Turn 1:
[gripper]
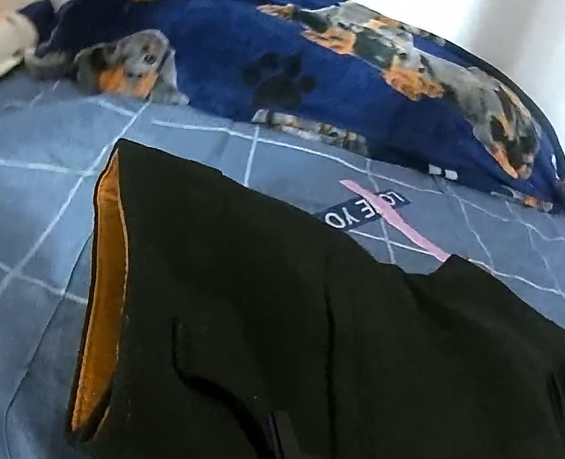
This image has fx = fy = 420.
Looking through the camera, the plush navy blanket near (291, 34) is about 17.9 inches away.
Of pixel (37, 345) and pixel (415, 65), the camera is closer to pixel (37, 345).
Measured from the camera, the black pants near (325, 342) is 6.9 inches away.
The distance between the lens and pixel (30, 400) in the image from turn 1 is 5.9 inches.
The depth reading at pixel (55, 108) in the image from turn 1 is 14.6 inches.
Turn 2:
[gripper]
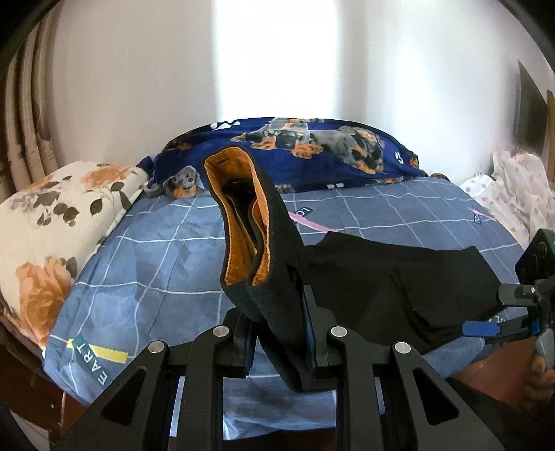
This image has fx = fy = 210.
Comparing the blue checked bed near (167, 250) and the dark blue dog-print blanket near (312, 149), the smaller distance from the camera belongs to the blue checked bed.
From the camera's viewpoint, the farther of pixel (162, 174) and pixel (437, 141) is pixel (437, 141).
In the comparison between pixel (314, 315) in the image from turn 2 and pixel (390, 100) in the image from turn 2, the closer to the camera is pixel (314, 315) in the image from turn 2.
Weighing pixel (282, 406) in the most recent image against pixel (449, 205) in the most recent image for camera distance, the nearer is pixel (282, 406) in the most recent image.
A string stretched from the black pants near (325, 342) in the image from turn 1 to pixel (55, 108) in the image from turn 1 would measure 14.2 inches.
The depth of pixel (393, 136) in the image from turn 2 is 26.2 inches.
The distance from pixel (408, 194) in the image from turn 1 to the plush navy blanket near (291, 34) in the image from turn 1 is 8.8 inches.
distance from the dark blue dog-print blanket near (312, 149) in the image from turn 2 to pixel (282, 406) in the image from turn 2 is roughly 20.9 inches
